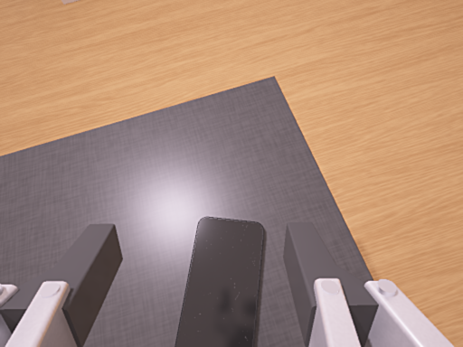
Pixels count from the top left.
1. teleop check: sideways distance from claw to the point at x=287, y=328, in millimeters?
In the left-right direction, the point at x=287, y=328 is displaced from the claw by 67 mm to the right.
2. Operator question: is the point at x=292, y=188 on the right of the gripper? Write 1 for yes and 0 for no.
1
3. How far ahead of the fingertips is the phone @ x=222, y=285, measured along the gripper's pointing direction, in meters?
Depth-wise, along the approach, the phone @ x=222, y=285 lies in front of the fingers by 0.124 m.
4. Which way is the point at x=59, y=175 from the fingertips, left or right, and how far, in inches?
In the left-right direction, the point at x=59, y=175 is displaced from the claw by 8.4 in to the left.
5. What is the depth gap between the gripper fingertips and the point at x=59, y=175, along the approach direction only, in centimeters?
To be level with the point at x=59, y=175, the gripper must still advance 25.1 cm.
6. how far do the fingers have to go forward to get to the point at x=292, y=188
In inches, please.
The point at x=292, y=188 lies ahead of the gripper tips, along the gripper axis, by 8.2 in.
